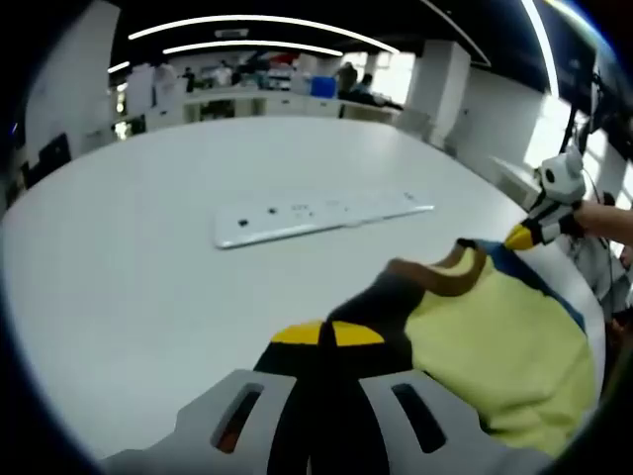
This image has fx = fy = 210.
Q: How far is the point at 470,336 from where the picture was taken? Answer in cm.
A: 12.0
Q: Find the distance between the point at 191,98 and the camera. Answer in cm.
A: 132.5
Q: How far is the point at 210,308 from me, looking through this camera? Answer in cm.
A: 12.0
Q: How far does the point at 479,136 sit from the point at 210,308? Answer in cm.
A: 471.5
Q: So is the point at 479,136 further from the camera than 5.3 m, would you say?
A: no
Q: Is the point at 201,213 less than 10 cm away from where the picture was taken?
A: no
